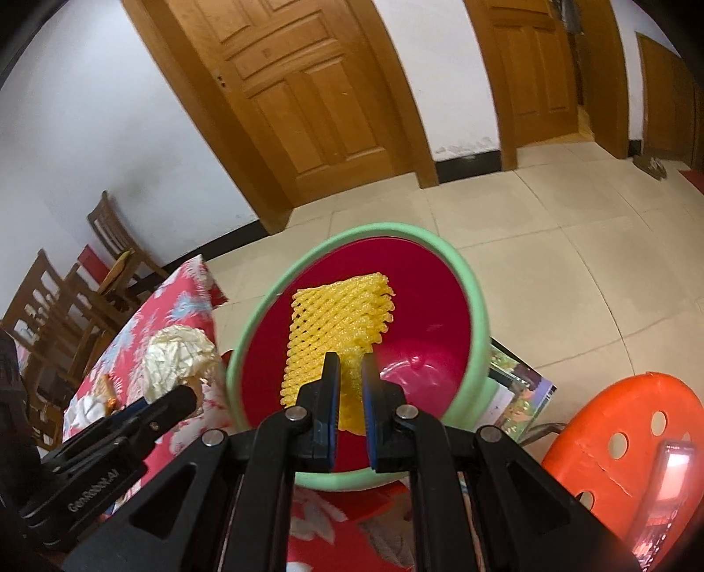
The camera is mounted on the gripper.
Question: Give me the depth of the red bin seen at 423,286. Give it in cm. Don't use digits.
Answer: twenty-nine centimetres

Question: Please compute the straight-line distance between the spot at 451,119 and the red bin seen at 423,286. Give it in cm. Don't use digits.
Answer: one hundred seven centimetres

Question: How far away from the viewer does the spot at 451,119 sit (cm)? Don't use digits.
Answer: ninety-six centimetres

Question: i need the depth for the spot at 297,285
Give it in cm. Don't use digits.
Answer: thirty-one centimetres

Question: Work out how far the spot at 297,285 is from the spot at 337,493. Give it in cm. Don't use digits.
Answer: twenty-three centimetres

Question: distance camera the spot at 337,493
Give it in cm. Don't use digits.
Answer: twenty-one centimetres

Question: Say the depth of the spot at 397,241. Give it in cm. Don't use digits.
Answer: twenty-six centimetres

